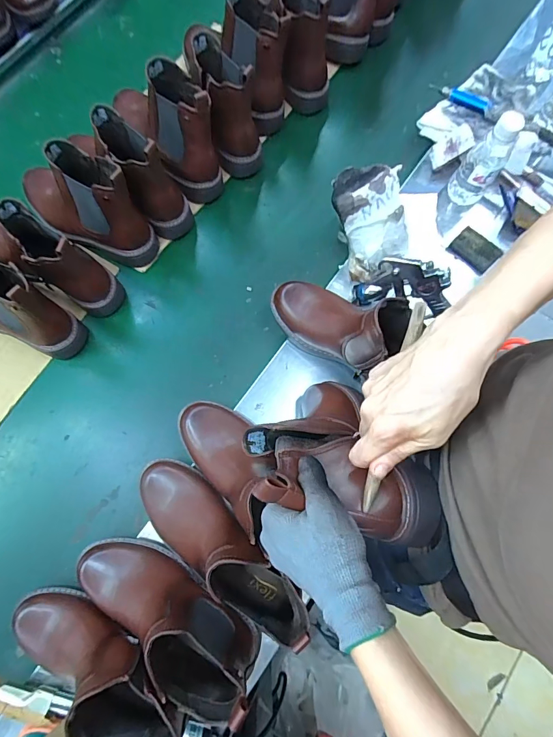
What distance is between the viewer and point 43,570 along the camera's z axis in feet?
1.66

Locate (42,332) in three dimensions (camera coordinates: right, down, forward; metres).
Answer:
(-0.329, -0.048, 0.536)

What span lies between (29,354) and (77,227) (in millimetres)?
217

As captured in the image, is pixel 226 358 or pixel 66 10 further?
pixel 66 10

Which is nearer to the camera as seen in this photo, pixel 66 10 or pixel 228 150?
pixel 228 150

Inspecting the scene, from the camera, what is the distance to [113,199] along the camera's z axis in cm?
53.8

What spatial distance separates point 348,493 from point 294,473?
0.05 meters

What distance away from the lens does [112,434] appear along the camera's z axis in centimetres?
57.1

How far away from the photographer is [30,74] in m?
0.79

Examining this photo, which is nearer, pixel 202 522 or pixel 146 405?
pixel 202 522

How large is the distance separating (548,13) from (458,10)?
0.23 meters

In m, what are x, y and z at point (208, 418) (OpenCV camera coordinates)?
(-0.089, 0.067, 0.495)

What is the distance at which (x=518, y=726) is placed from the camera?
3.645 ft

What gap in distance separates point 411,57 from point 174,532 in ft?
3.59

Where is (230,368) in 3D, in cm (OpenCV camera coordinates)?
(-7.5, 0.3, 61.4)

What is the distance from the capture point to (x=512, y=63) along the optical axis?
0.80 metres

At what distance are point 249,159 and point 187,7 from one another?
0.49m

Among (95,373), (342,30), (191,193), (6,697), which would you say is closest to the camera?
(6,697)

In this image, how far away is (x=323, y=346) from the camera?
1.775 feet

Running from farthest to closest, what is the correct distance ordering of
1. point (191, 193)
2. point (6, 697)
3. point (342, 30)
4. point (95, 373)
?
point (342, 30)
point (191, 193)
point (95, 373)
point (6, 697)

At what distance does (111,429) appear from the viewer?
57.3 centimetres

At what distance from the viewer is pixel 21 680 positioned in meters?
0.45

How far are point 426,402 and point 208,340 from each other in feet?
1.35
